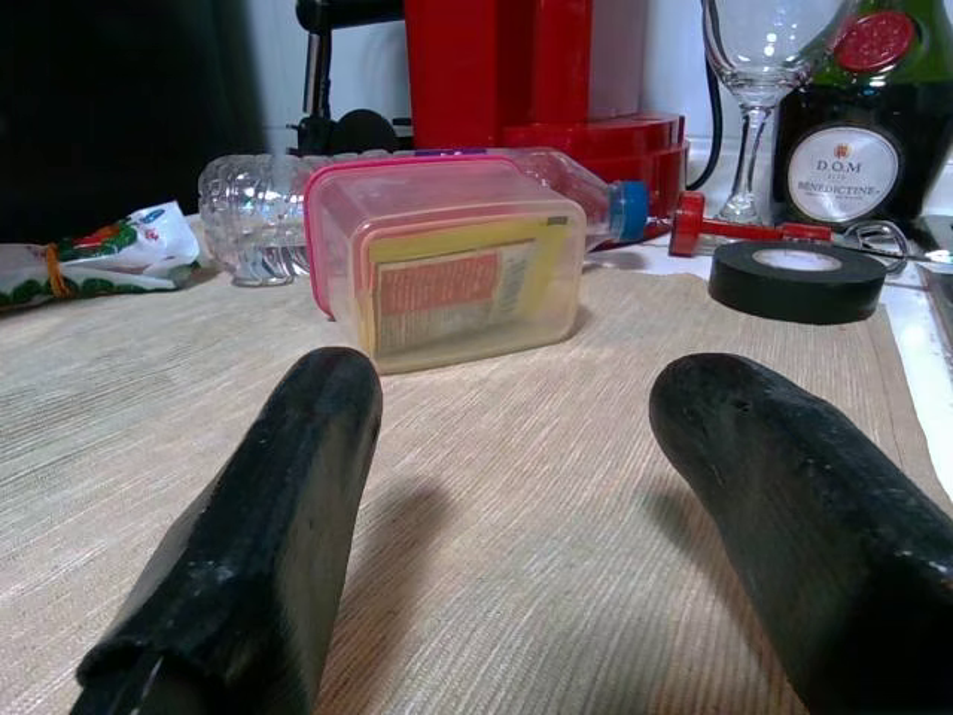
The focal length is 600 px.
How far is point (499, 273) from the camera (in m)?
0.212
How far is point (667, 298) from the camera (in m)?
0.286
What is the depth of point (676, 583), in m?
0.121
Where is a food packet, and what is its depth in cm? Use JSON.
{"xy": [140, 253], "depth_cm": 29.4}
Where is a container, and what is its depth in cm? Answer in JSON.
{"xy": [444, 259], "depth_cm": 20.1}
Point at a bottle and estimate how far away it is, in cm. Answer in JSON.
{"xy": [865, 133], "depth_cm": 35.2}
